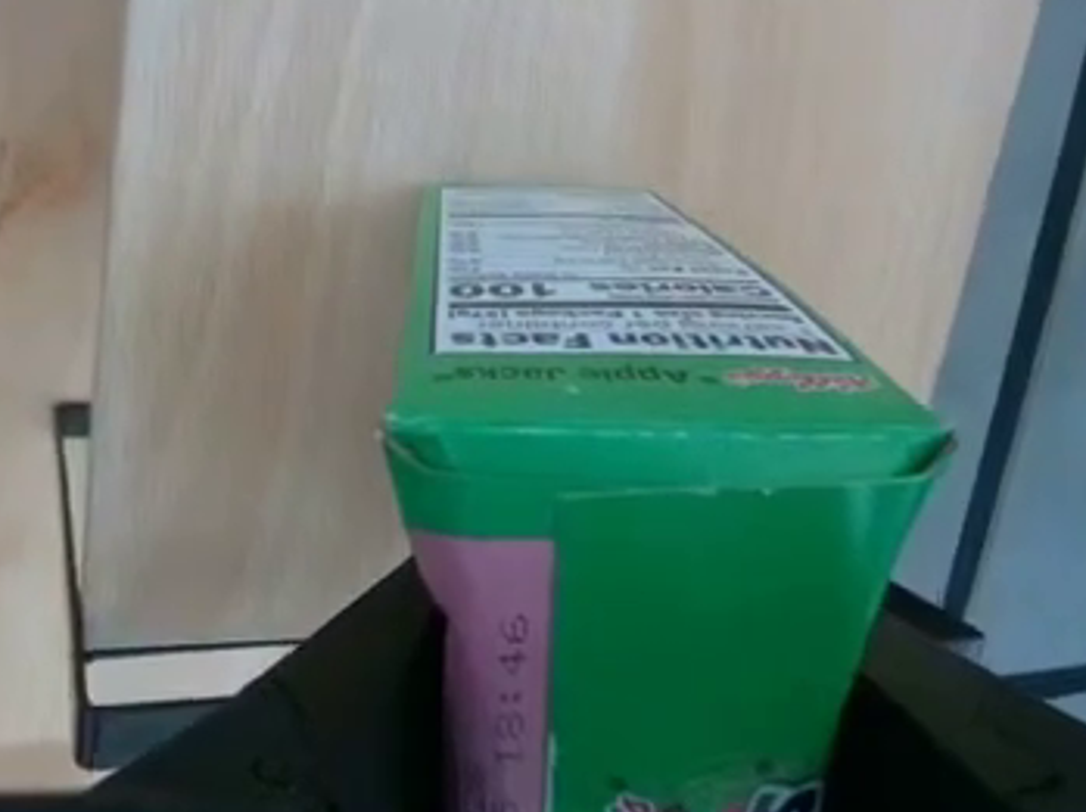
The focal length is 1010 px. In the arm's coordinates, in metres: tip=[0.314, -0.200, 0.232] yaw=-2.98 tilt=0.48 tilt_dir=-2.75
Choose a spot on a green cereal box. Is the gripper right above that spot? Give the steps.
Green cereal box: at (655, 493)
Going straight down, the gripper lands at: (343, 412)
Offset right in the picture ≈ -0.017 m, after correcting for the viewing angle (in raw pixels, the point is right of the landing spot)
Offset up in the picture ≈ 0.024 m, after correcting for the viewing angle (in raw pixels, the point is below the landing spot)
Picture right, in the arm's axes = (cos(yaw), sin(yaw)) = (cos(-2.98), sin(-2.98)) = (-0.987, -0.161)
Picture up, in the arm's axes = (-sin(yaw), cos(yaw)) = (0.161, -0.987)
Move = offset right · picture right + offset up · picture up = -0.017 · (-0.987, -0.161) + 0.024 · (0.161, -0.987) = (0.021, -0.021) m
New position = tip + move = (0.314, -0.200) + (0.021, -0.021) = (0.335, -0.221) m
Length of the move = √(0.021² + (-0.021)²) = 0.030 m
Lined up (within 0.02 m)? 0.030 ≥ 0.02, so no
